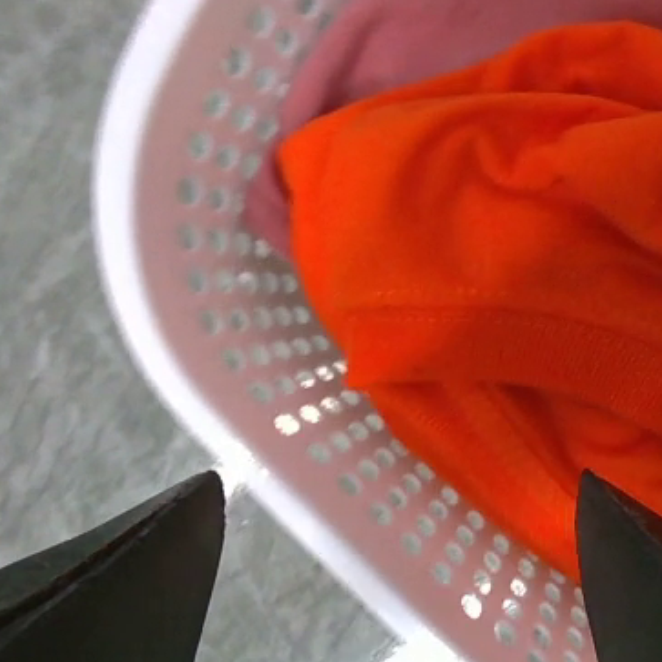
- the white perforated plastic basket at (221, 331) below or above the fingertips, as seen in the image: Above
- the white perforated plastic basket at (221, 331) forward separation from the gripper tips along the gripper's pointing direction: 6 centimetres
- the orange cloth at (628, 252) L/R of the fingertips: Right
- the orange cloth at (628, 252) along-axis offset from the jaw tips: 6 centimetres
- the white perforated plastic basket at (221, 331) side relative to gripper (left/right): Left
